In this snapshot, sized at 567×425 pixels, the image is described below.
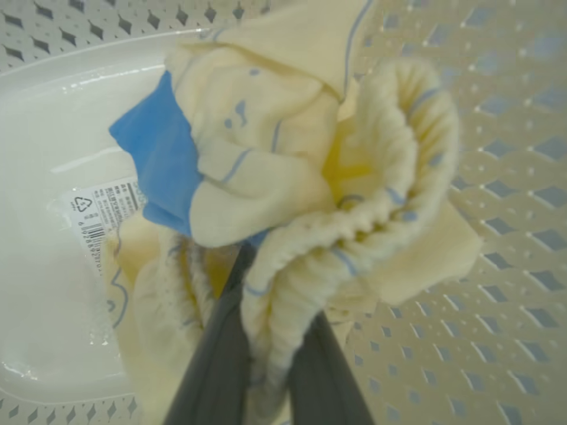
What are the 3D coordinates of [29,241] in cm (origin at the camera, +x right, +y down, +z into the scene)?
(-15.5, 1.8, 16.8)

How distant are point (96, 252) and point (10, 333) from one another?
0.090 metres

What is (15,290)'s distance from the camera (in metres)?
0.175

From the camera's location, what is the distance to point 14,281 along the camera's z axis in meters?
0.174

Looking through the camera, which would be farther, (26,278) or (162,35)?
(26,278)

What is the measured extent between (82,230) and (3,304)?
80mm

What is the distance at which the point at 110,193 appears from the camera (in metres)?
0.164

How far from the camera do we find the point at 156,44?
0.129 meters

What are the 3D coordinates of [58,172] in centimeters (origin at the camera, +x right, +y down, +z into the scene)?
(-12.8, -2.3, 15.7)

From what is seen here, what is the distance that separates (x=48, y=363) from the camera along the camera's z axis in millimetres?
187

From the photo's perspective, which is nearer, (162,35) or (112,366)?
(162,35)

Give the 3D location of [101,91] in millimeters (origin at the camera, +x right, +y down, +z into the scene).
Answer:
(-94, -63, 143)

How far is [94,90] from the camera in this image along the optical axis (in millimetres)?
142

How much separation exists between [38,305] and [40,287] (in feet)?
0.044

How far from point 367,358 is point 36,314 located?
20.9 cm

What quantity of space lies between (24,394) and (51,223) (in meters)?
0.116

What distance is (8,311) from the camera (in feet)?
0.584

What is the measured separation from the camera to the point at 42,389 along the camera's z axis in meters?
0.180

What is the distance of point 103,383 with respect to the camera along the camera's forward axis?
0.607ft

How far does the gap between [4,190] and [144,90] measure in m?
0.104
